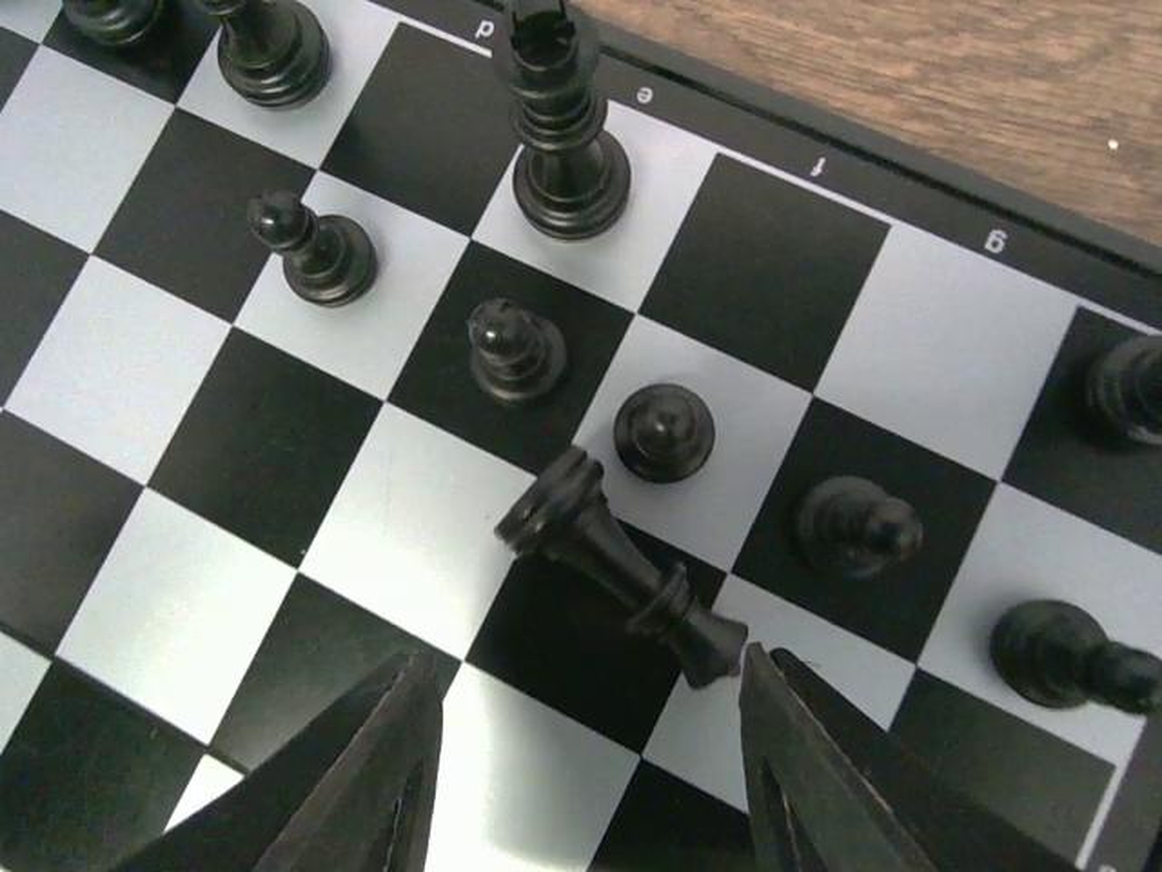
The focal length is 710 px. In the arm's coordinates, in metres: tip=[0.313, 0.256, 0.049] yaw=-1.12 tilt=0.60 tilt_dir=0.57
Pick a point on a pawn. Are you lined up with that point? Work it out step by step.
Pawn: pixel (329, 253)
Going straight down, the gripper lands at: (597, 670)
Error right in the image ≈ -0.043 m
Error up in the image ≈ 0.065 m
Image right, in the arm's axes = (cos(yaw), sin(yaw)) = (cos(-1.12), sin(-1.12)) = (0.436, -0.900)
Image up, in the arm's axes = (-sin(yaw), cos(yaw)) = (0.900, 0.436)
Move = error right · image right + error up · image up = -0.043 · (0.436, -0.900) + 0.065 · (0.900, 0.436) = (0.040, 0.067) m
New position = tip + move = (0.313, 0.256) + (0.040, 0.067) = (0.353, 0.323) m
Distance to move = √(0.040² + 0.067²) = 0.078 m
Lined up (within 0.02 m)? 0.078 ≥ 0.02, so no
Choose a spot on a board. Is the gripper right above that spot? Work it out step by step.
Board: pixel (260, 482)
Going straight down, the gripper lands at: (597, 670)
Error right in the image ≈ -0.058 m
Error up in the image ≈ 0.030 m
Image right, in the arm's axes = (cos(yaw), sin(yaw)) = (cos(-1.12), sin(-1.12)) = (0.436, -0.900)
Image up, in the arm's axes = (-sin(yaw), cos(yaw)) = (0.900, 0.436)
Move = error right · image right + error up · image up = -0.058 · (0.436, -0.900) + 0.030 · (0.900, 0.436) = (0.002, 0.065) m
New position = tip + move = (0.313, 0.256) + (0.002, 0.065) = (0.315, 0.321) m
Distance to move = √(0.002² + 0.065²) = 0.065 m
Lined up (within 0.02 m)? 0.065 ≥ 0.02, so no
